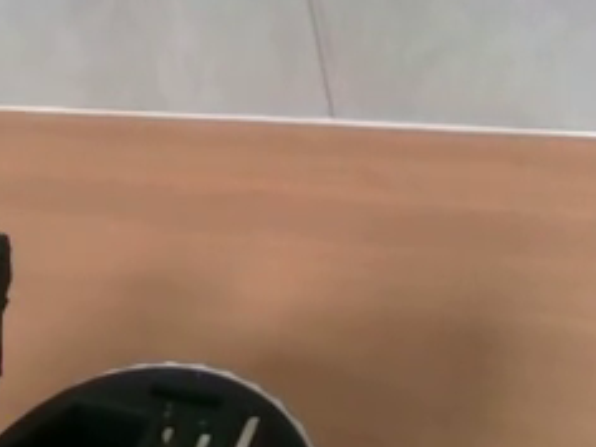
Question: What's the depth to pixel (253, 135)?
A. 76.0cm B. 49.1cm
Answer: A

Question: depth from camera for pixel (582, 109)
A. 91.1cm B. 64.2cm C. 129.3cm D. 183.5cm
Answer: B

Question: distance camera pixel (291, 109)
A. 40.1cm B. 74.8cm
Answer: B

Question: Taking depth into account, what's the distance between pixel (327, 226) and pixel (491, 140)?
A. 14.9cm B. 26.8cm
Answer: A

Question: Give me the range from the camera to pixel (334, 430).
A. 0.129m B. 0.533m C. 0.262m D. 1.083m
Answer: B

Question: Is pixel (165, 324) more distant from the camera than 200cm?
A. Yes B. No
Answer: B

